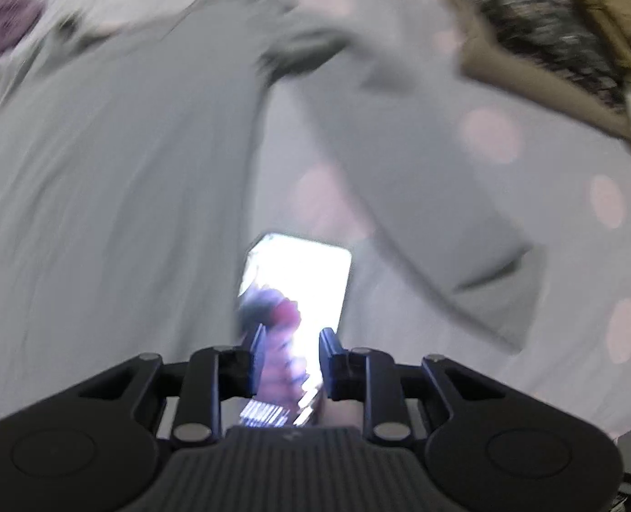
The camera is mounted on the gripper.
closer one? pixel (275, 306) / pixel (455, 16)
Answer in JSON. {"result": "pixel (275, 306)"}
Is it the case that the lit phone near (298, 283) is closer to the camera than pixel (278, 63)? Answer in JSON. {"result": true}
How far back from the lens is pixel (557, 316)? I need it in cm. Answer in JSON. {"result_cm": 26.8}
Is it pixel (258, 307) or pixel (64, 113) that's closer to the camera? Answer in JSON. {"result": "pixel (258, 307)"}
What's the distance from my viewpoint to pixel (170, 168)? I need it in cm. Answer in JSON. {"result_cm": 29.3}
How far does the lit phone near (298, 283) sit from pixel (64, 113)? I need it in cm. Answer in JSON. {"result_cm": 35.3}
